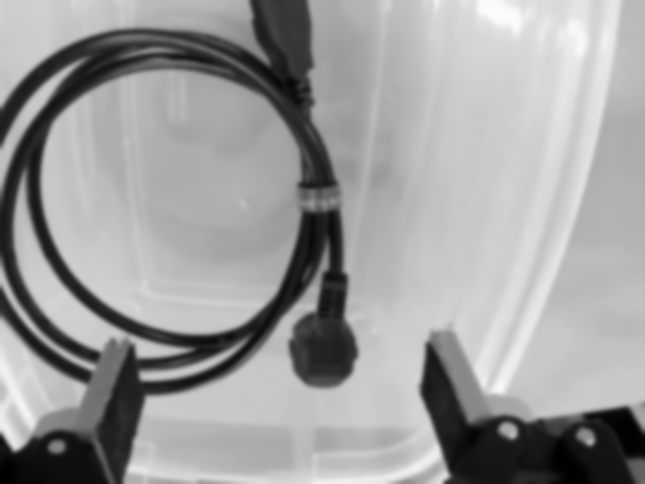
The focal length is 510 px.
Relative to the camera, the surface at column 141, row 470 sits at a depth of 219 mm.
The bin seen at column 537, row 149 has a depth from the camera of 154 mm.
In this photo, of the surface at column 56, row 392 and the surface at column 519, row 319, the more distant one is the surface at column 56, row 392.
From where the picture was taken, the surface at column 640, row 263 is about 312 mm away.
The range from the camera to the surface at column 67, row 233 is 233 mm.
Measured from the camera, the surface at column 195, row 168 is 246 mm away.
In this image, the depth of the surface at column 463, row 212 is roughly 225 mm.
